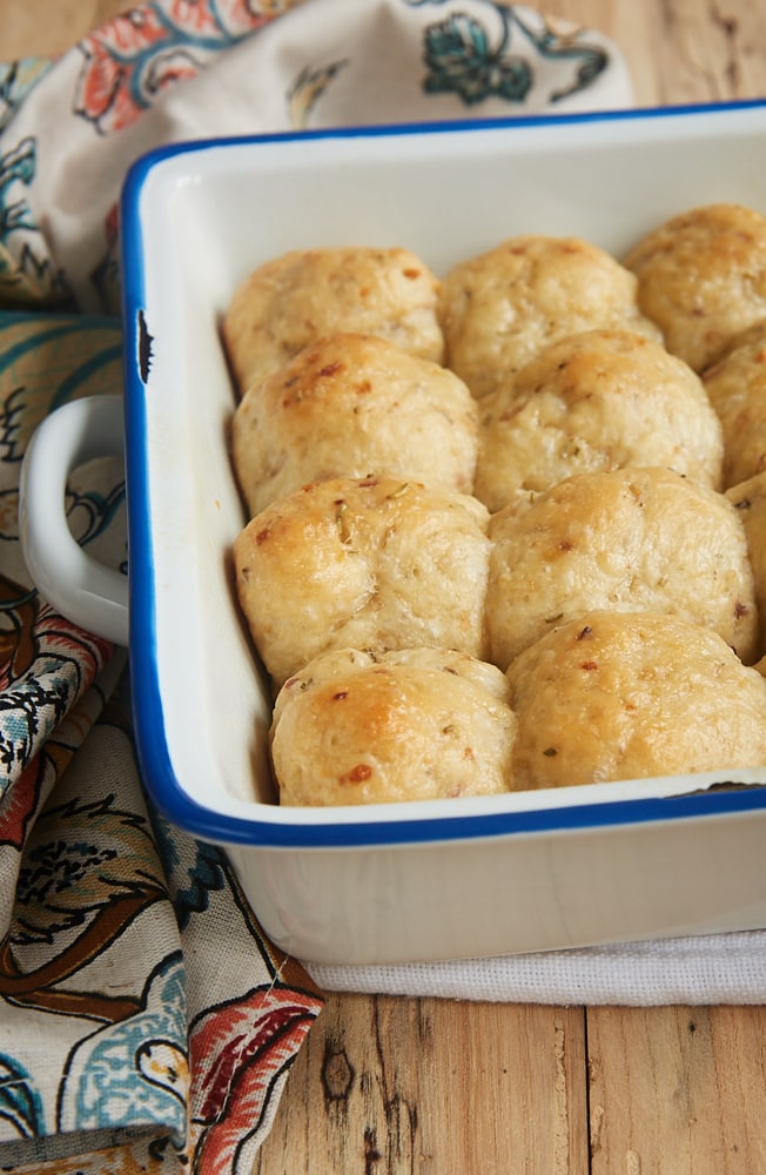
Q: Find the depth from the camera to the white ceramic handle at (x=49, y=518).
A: Estimated at 54.6 cm.
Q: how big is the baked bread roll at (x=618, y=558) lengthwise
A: It's 7.0 cm long.
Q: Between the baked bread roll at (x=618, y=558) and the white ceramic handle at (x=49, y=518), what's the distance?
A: 15.7 cm
